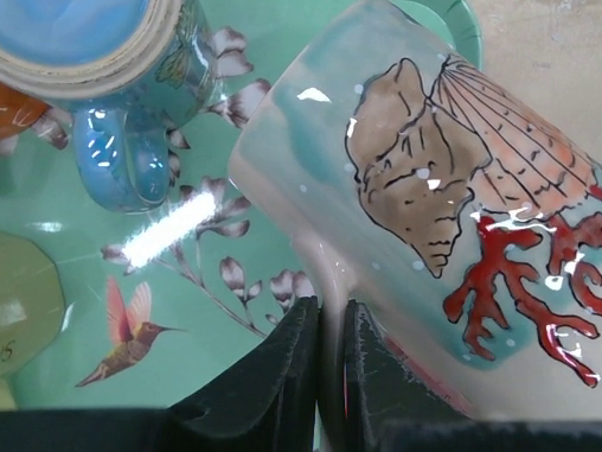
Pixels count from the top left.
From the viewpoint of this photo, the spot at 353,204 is 0.13 metres away.
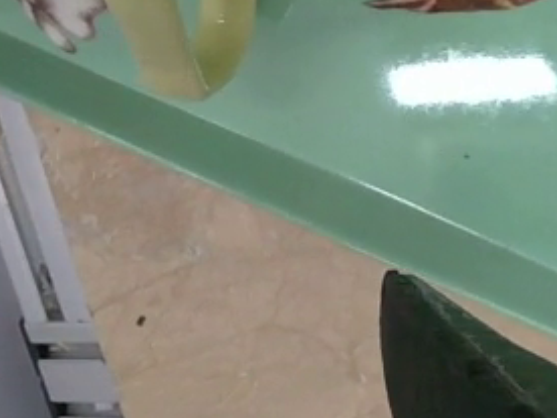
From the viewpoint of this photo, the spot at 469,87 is 0.24 metres away.
